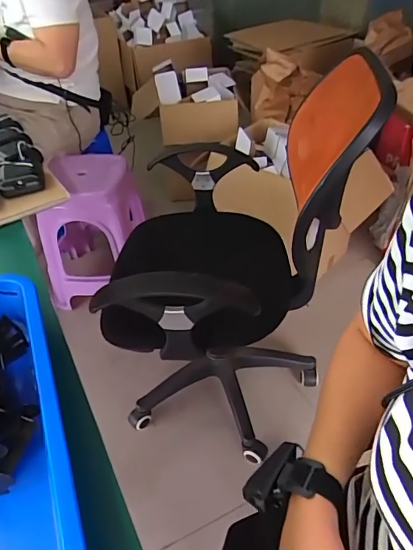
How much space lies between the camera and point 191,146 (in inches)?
71.25

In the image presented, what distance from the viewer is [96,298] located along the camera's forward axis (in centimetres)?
76.9

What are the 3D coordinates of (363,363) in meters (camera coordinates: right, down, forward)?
(0.160, 0.091, 0.434)

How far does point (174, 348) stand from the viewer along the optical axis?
87.1 centimetres

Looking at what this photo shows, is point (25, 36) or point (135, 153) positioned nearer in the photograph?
point (25, 36)

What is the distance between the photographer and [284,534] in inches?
14.46

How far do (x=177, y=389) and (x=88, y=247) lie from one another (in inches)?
34.20

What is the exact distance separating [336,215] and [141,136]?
1.278 metres

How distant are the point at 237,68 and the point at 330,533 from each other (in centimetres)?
219.6

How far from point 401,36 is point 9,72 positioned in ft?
4.479

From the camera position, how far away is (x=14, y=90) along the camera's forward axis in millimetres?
1519

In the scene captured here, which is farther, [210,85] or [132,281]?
[210,85]

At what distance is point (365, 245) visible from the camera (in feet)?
5.869

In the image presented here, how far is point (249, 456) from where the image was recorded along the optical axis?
1.107 metres

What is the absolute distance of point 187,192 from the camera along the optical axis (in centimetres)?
205.7

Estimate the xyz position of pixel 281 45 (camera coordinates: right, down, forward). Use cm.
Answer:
(38.6, -117.2, 231.3)

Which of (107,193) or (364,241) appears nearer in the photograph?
(107,193)

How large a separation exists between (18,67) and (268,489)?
148.6 cm

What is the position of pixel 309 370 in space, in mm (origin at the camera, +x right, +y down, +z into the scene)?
(308, 286, 1273)

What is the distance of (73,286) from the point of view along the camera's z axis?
153.7 cm

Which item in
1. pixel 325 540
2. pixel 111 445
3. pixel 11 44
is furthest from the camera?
pixel 11 44

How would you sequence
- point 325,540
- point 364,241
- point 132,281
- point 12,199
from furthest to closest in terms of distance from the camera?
1. point 364,241
2. point 132,281
3. point 12,199
4. point 325,540

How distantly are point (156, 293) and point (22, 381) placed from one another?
11.88 inches
